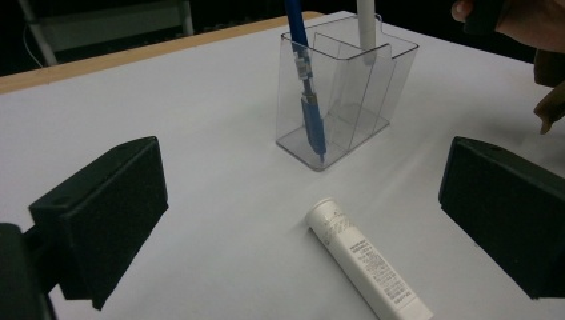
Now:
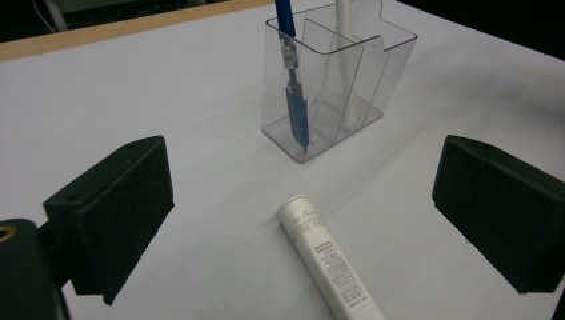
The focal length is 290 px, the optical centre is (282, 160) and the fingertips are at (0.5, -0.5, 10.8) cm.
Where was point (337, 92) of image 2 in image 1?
[350, 101]
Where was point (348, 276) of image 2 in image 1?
[388, 273]
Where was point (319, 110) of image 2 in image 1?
[331, 119]
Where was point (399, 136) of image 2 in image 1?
[407, 142]
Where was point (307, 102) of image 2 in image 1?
[321, 111]
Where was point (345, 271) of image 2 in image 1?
[384, 268]
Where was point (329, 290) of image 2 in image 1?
[370, 287]
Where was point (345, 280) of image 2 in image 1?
[386, 277]
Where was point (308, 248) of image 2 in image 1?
[343, 249]
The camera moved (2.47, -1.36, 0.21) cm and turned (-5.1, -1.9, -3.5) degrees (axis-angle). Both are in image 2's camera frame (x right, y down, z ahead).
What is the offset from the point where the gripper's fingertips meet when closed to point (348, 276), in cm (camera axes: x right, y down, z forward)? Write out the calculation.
Same point in image 1: (388, 273)
Lens distortion: small
Without the rotation = (388, 273) rotated by (5.1, 1.9, 3.5) degrees = (389, 252)
Disparity in x = 389 - 348 = 41 px
Pixels from centre = 389 - 282 = 107 px
Depth = (focal length * move right - pixels from centre * move ahead) / disparity = (290 * 2.47 - 107 * 0.21) / 41 = (716.3 - 22.47) / 41 = 693.83 / 41 = 16.9 cm
Right of the camera = (x - centre x) * depth / focal length = (348 - 282) * 16.9 / 290 = 3.8 cm
Down from the camera = (y - centre y) * depth / focal length = (276 - 160) * 16.9 / 290 = 6.8 cm
From the fingertips = (right, down, depth) - fingertips = (3.8, 6.8, 16.9) - (0.5, -0.5, 10.8) = (3.3, 7.3, 6.1) cm
Would the fingertips close on that exact spot? no
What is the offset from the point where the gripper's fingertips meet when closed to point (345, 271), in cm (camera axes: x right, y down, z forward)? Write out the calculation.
Same point in image 1: (384, 268)
Lens distortion: small
Without the rotation = (384, 268) rotated by (5.1, 1.9, 3.5) degrees = (386, 247)
Disparity in x = 386 - 345 = 41 px
Pixels from centre = 386 - 282 = 104 px
Depth = (focal length * move right - pixels from centre * move ahead) / disparity = (290 * 2.47 - 104 * 0.21) / 41 = (716.3 - 21.84) / 41 = 694.46 / 41 = 16.9 cm
Right of the camera = (x - centre x) * depth / focal length = (345 - 282) * 16.9 / 290 = 3.7 cm
Down from the camera = (y - centre y) * depth / focal length = (271 - 160) * 16.9 / 290 = 6.5 cm
From the fingertips = (right, down, depth) - fingertips = (3.7, 6.5, 16.9) - (0.5, -0.5, 10.8) = (3.2, 7.0, 6.1) cm
Would the fingertips close on that exact spot? no
